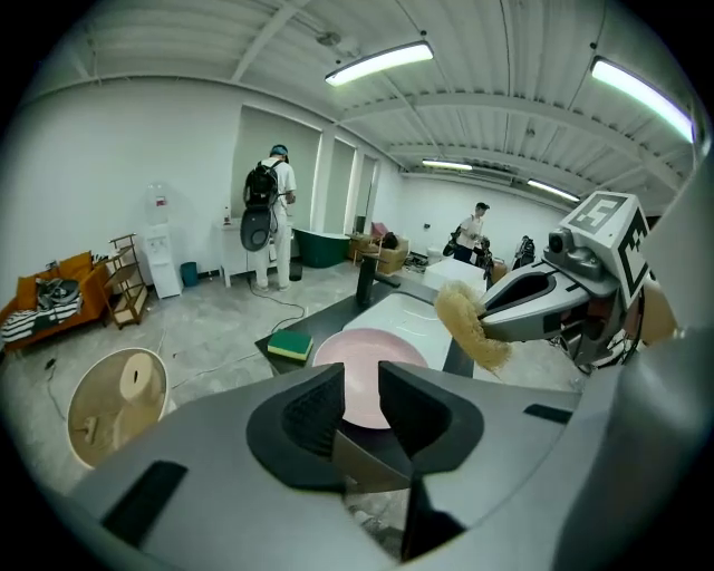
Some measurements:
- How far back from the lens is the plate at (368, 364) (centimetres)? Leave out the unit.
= 35.3
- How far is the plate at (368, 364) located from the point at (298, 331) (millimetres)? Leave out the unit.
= 197
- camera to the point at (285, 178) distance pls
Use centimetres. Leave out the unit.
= 149.3
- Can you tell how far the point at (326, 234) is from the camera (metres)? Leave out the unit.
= 3.078
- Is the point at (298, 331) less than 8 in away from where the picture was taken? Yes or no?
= No.
